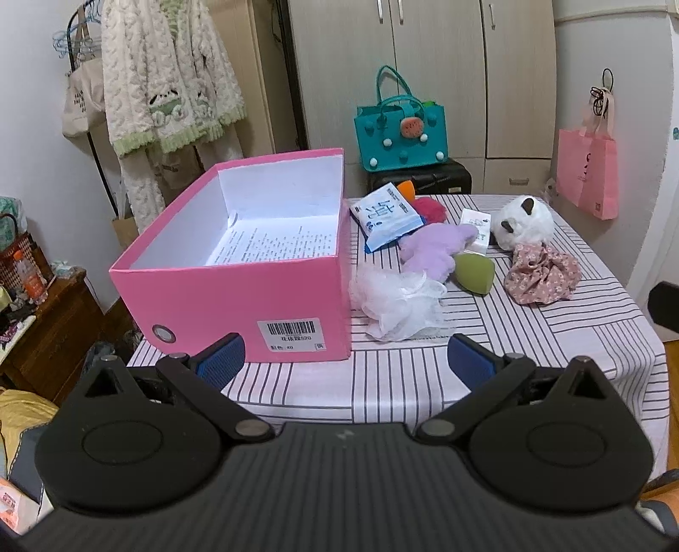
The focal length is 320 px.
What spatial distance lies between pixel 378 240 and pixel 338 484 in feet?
1.208

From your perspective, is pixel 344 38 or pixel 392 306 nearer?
pixel 392 306

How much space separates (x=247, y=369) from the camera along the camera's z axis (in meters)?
0.267

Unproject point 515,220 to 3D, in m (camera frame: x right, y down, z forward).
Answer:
(0.208, -0.050, 0.338)

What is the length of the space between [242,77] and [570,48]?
132.7 cm

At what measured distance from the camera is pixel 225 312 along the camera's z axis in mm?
236

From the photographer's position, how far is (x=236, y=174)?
1.504 ft

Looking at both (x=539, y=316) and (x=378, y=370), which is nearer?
(x=378, y=370)

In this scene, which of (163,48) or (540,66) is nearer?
(163,48)

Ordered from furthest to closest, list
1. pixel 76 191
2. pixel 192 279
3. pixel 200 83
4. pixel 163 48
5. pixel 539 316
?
pixel 76 191 > pixel 200 83 > pixel 163 48 > pixel 539 316 > pixel 192 279

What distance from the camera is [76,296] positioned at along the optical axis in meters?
0.716

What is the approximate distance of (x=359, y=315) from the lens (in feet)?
1.030

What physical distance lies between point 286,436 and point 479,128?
128.6 cm

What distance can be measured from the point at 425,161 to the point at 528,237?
729 millimetres

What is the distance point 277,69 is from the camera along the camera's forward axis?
3.778 ft

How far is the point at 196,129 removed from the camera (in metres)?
0.872

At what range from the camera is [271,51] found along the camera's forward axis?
1.090 m

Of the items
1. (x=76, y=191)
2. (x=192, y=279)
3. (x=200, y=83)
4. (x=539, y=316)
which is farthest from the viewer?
(x=76, y=191)

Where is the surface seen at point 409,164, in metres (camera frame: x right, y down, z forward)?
(0.224, -0.324, 1.004)

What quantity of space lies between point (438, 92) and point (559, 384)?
3.885 feet

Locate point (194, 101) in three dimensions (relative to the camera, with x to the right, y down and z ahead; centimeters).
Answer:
(-49.0, -53.1, 87.4)

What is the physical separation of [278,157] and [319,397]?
34.2cm

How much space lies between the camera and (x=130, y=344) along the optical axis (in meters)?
1.081
